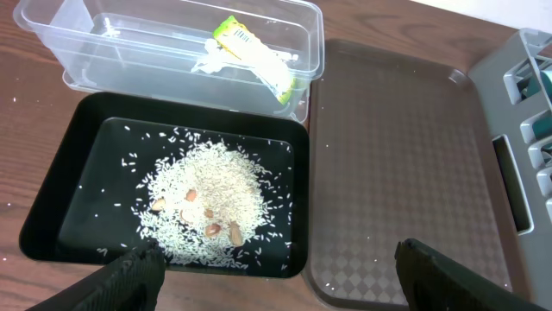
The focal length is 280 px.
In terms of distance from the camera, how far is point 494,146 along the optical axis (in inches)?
17.45

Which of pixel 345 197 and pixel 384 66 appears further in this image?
pixel 384 66

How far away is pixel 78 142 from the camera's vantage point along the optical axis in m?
0.313

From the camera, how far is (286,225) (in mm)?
339

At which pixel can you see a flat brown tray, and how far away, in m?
(405, 155), 0.416 m

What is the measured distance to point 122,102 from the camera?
0.339 m

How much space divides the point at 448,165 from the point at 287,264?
28.9 cm

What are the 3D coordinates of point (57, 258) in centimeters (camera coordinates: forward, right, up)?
(27.8, -22.1, -10.3)

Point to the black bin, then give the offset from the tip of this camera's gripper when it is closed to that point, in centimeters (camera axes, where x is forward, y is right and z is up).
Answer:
(70,190), offset (20.9, -22.7, -0.4)

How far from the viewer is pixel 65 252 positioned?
283 mm

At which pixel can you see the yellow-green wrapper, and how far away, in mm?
(254, 56), 384 mm

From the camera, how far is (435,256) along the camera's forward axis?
0.078m

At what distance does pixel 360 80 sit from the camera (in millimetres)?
463

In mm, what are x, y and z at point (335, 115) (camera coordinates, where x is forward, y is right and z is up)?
(422, 87, 61)

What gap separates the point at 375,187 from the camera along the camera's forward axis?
1.258 ft

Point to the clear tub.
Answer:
[129,64]

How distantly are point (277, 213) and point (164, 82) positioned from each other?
212 millimetres

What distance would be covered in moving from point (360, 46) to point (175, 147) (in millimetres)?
352

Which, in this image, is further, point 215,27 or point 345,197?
point 215,27

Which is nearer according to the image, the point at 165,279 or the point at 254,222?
the point at 165,279

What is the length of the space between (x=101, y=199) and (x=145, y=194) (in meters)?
0.046
